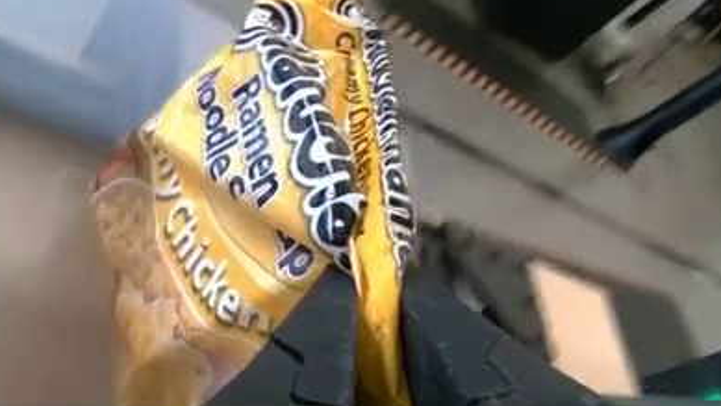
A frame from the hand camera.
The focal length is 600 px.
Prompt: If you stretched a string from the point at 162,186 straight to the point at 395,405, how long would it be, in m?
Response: 0.081 meters

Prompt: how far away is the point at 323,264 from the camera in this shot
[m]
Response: 0.104 meters

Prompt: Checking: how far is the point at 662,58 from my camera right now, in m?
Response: 4.531 meters

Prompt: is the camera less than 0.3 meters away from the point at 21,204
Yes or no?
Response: Yes

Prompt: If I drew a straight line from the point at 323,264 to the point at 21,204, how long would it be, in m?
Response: 0.138 meters

